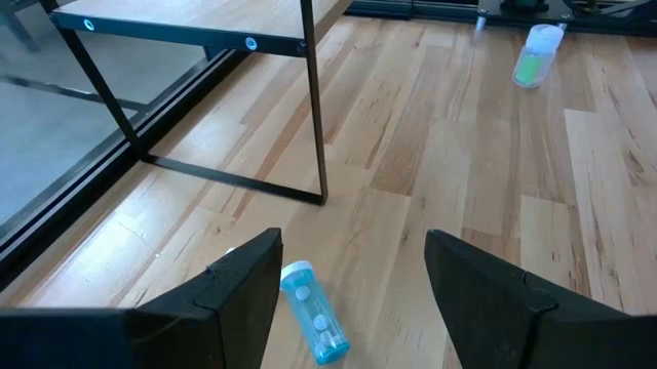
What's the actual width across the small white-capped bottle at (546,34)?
32 millimetres.
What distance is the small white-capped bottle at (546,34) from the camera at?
347 millimetres.
